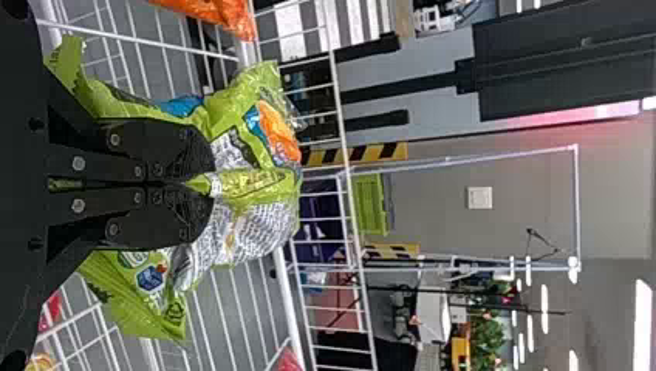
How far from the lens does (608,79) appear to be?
3.340ft

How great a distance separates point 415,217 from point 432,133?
1.671 ft

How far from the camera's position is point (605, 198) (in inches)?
65.96

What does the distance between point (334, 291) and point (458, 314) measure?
5.116 m

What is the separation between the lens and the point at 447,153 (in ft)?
6.319

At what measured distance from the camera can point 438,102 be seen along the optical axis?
190.6cm

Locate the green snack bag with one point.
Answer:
(254, 194)

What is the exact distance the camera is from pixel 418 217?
2.031 m

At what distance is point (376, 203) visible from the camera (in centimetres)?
178.7

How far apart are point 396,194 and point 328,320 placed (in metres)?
1.294

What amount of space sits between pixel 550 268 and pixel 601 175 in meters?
0.550

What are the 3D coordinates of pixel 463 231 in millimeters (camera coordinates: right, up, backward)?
(787, -274, -1946)

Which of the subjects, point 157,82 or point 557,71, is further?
point 157,82

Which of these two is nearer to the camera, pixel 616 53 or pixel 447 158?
pixel 616 53

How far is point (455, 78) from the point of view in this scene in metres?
1.101

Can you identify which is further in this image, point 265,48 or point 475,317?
point 475,317

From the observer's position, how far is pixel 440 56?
1.846m

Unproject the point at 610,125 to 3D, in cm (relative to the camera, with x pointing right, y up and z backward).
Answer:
(138.2, 28.6, -162.4)
